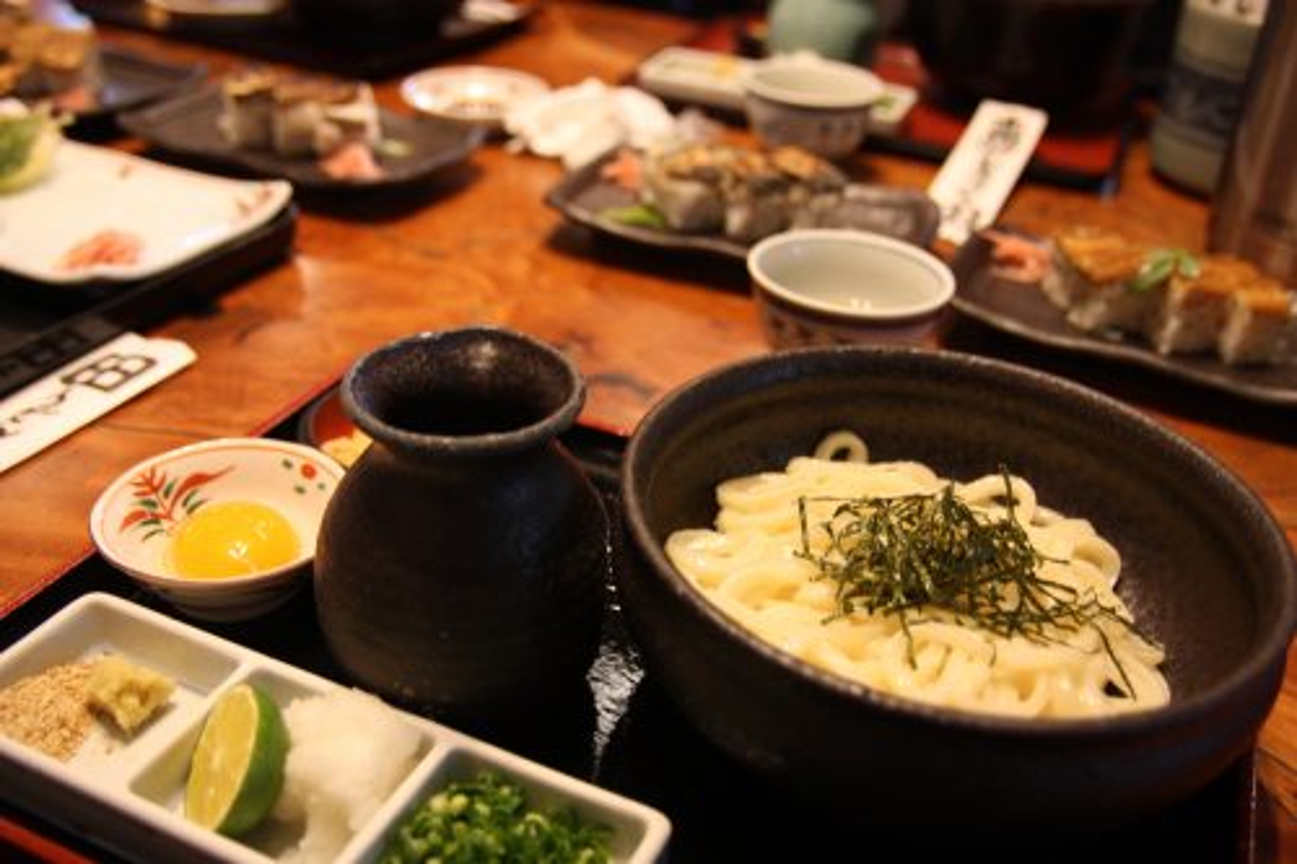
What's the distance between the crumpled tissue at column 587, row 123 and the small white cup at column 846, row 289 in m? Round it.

0.30

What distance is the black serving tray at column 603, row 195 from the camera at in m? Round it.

0.91

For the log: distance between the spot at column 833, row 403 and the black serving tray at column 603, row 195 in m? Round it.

0.35

